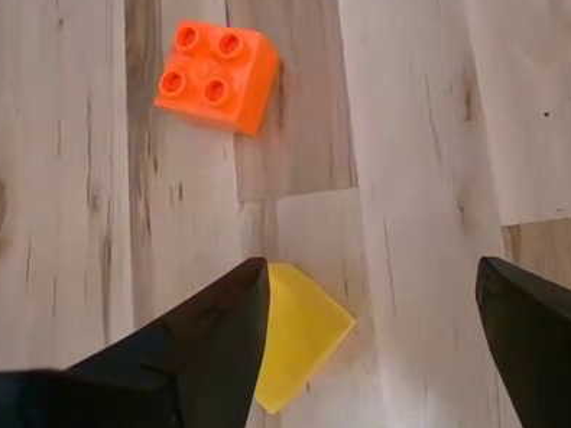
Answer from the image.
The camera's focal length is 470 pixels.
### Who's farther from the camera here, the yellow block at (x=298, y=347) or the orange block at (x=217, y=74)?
The orange block

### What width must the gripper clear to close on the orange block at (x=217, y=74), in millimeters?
About 36mm

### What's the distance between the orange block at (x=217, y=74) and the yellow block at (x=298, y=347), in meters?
About 0.092m

